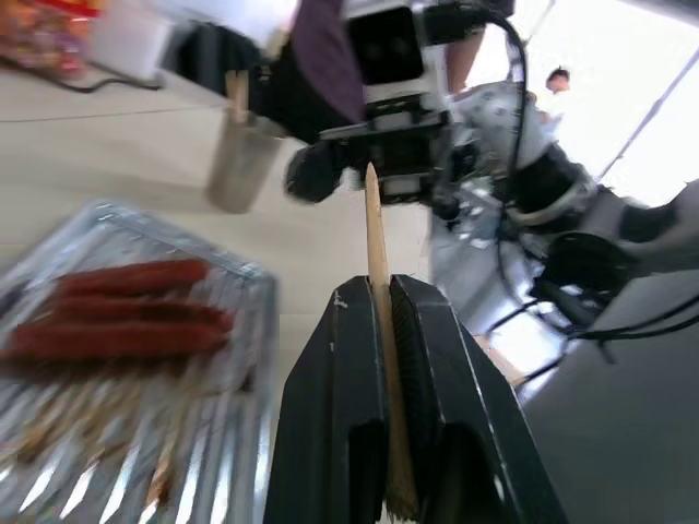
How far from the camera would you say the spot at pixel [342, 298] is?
Looks like 8.1 cm.
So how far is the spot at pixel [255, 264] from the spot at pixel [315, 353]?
I'd say 26.6 cm.
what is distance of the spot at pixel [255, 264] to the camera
Roughly 32.9 cm from the viewpoint.
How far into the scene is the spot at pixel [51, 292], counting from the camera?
21.2 cm.
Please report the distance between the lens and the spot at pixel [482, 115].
The depth is 30.1 cm.
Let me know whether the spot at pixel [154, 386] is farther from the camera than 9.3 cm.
yes
